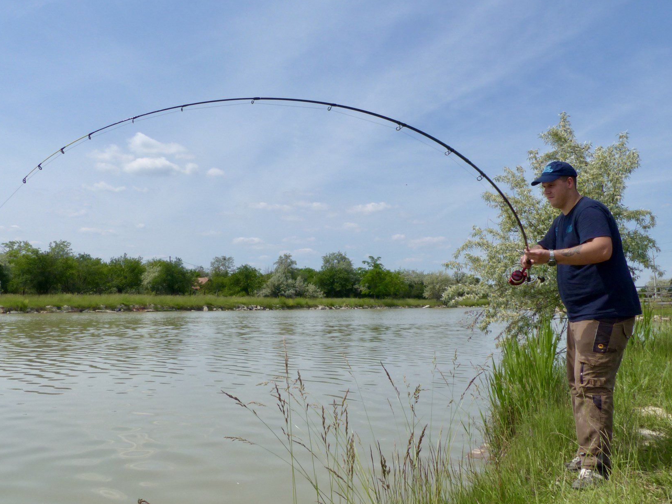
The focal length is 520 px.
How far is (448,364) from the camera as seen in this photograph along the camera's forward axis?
11435 mm

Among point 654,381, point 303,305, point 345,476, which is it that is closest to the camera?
point 345,476

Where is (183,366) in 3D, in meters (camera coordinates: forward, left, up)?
(10.99, 3.24, -2.45)

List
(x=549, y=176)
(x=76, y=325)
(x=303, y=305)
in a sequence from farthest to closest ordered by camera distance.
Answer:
(x=303, y=305) → (x=76, y=325) → (x=549, y=176)

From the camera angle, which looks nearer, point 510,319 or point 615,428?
point 615,428

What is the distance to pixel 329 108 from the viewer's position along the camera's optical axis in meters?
6.63

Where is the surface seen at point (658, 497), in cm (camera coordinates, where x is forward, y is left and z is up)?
(278, -171, -130)

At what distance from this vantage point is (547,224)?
362 inches

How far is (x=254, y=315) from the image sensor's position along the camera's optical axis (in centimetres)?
3774

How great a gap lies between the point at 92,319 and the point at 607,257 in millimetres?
29375

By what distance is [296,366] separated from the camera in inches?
433

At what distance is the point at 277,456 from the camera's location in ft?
16.9

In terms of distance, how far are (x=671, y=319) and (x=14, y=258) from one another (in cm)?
5400

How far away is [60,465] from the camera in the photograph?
4.83 meters

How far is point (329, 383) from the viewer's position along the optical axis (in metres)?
9.20

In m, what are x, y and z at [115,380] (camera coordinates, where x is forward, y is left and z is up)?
(9.23, 3.95, -2.31)

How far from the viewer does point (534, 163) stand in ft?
32.8

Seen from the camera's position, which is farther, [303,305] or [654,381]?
[303,305]

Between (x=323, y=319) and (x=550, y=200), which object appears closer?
(x=550, y=200)

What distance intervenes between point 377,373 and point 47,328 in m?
16.6

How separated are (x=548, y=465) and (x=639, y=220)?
7.33m

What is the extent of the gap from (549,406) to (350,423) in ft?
8.15

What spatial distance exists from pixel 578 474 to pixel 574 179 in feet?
6.68
